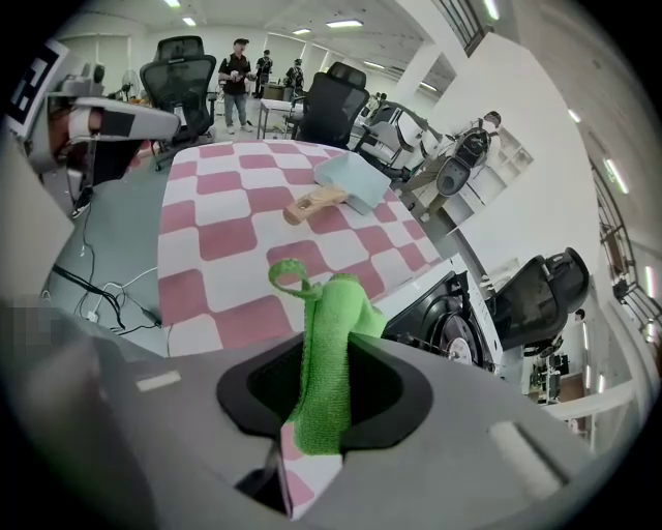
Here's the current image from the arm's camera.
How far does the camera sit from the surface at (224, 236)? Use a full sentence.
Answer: The camera sees the surface at (224, 236) at a depth of 20.3 centimetres.
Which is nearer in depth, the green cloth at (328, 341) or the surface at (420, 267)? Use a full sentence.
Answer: Checking the green cloth at (328, 341) against the surface at (420, 267), the one with less depth is the green cloth at (328, 341).
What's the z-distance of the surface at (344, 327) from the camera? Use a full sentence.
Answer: Along the camera's viewing axis, the surface at (344, 327) is 9.6 centimetres out.
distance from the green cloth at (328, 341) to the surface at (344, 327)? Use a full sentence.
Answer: The straight-line distance between the green cloth at (328, 341) and the surface at (344, 327) is 1.4 centimetres.
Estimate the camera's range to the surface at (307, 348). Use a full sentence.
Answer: The surface at (307, 348) appears at a camera distance of 8.9 centimetres.
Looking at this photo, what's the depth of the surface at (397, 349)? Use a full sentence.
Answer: Seen from the camera, the surface at (397, 349) lies at a depth of 7.4 centimetres.
